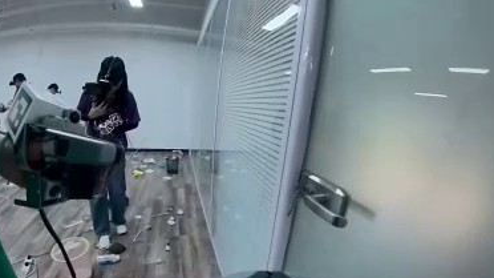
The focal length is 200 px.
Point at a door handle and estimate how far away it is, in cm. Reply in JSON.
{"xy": [323, 196], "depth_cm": 44.5}
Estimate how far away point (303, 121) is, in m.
0.506
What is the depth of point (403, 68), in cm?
27.5
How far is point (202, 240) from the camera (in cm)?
168.9
